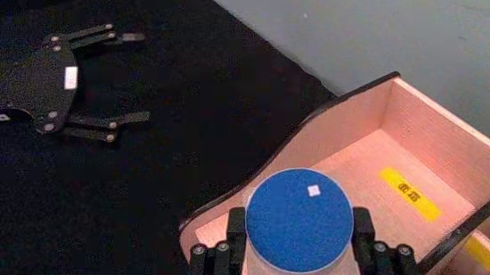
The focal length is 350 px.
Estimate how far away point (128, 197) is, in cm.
34.6
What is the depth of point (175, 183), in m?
0.358
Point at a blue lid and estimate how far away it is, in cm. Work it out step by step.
Position in the image: (299, 212)
Endpoints: (246, 221), (352, 221)
Apparent size = 352 − 246 = 106 px
Physical size ≈ 4.5 cm
Distance = focal length × physical size ÷ apparent size = 350 × 4.5 ÷ 106 = 14.9 cm
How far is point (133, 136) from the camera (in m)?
0.406
